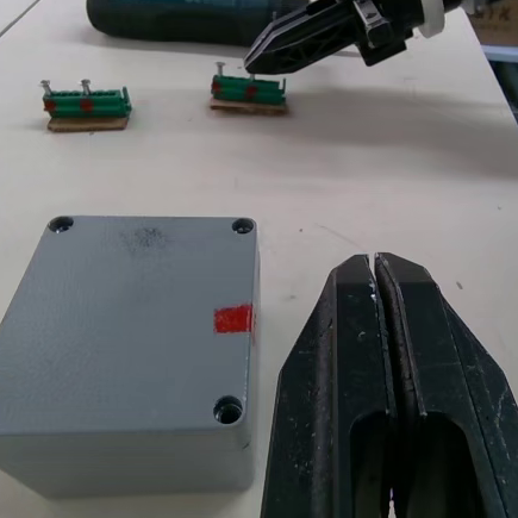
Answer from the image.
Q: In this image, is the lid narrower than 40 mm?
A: no
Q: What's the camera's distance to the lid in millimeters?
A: 139 mm
